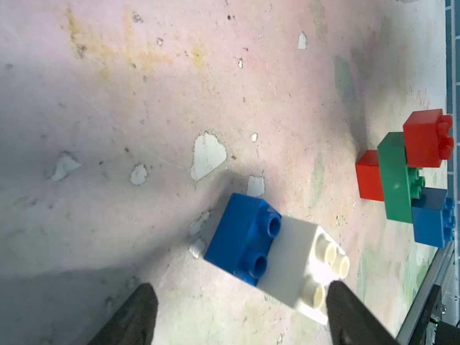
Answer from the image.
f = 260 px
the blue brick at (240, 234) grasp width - 0.024 metres
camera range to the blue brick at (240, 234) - 0.110 metres
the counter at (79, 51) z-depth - 0.080 metres
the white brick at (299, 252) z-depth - 0.106 metres
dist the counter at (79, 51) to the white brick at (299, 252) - 0.104 metres
